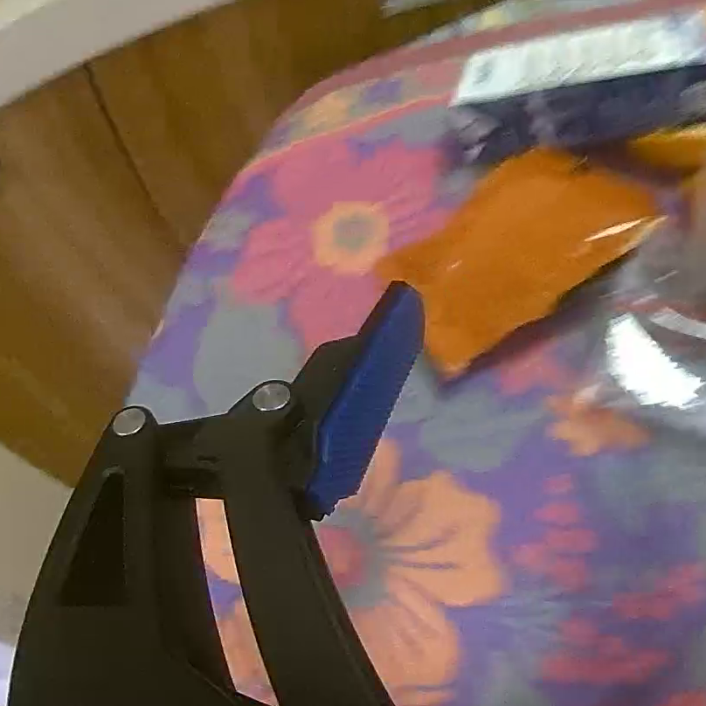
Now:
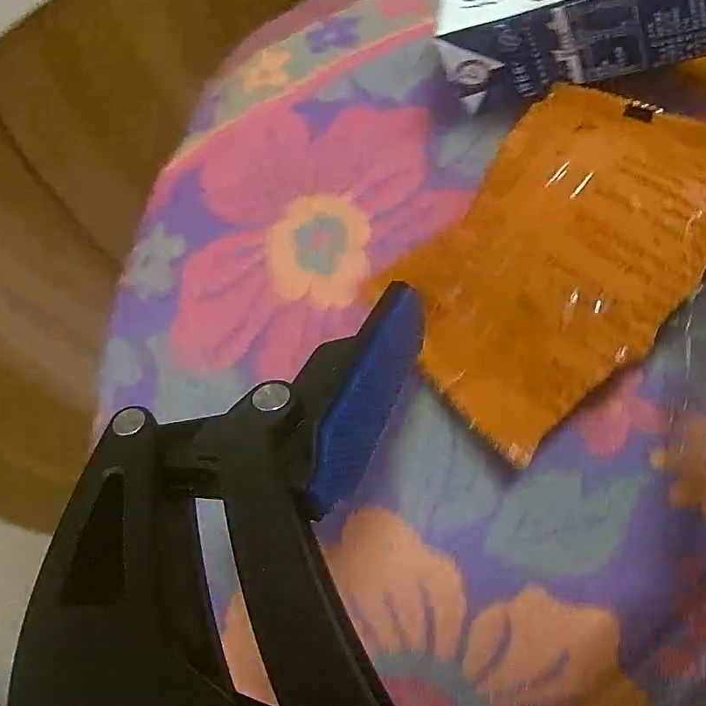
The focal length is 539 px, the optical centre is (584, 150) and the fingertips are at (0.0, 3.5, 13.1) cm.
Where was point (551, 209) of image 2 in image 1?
[504, 226]
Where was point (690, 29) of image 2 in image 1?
[630, 114]
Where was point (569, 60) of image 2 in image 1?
[543, 130]
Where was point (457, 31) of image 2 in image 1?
[467, 101]
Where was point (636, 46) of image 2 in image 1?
[591, 123]
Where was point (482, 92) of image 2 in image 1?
[480, 146]
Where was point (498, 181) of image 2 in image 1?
[475, 208]
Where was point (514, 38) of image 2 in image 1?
[506, 109]
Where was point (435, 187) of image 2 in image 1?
[436, 208]
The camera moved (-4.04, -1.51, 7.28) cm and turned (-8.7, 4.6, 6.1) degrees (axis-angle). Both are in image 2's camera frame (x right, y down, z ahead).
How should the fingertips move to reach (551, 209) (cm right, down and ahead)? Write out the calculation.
Same point in image 1: (504, 226)
Lens distortion: small
With the camera's turn undone = (504, 226) rotated by (8.7, -4.6, -6.1) degrees = (465, 155)
Disparity in x = 465 - 551 = -86 px
Pixels from centre = 465 - 584 = -119 px
Depth = (focal length · move right - pixels from centre · move ahead) / disparity = (539 · (-4.04) - (-119) · 7.28) / (-86) = (-2177.56 - (-866.32)) / (-86) = -1311.24 / (-86) = 15.2 cm
Right of the camera = (x - centre x) · depth / focal length = (551 - 584) · 15.2 / 539 = -0.9 cm
Down from the camera = (y - centre y) · depth / focal length = (209 - 150) · 15.2 / 539 = 1.7 cm
From the fingertips = (right, down, depth) - fingertips = (-0.9, 1.7, 15.2) - (0.0, 3.5, 13.1) = (-0.9, -1.8, 2.1) cm
Between the fingers? no
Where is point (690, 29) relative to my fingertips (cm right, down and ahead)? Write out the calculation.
Same point in image 1: (630, 114)
Lens distortion: small
With the camera's turn undone = (630, 114) rotated by (8.7, -4.6, -6.1) degrees = (579, 28)
Disparity in x = 579 - 690 = -111 px
Pixels from centre = 579 - 584 = -5 px
Depth = (focal length · move right - pixels from centre · move ahead) / disparity = (539 · (-4.04) - (-5) · 7.28) / (-111) = (-2177.56 - (-36.4)) / (-111) = -2141.16 / (-111) = 19.3 cm
Right of the camera ≈ 3.9 cm
Down from the camera ≈ -4.5 cm
From the fingertips = (right, down, depth) - fingertips = (3.9, -4.5, 19.3) - (0.0, 3.5, 13.1) = (3.9, -8.0, 6.2) cm
Between the fingers? no
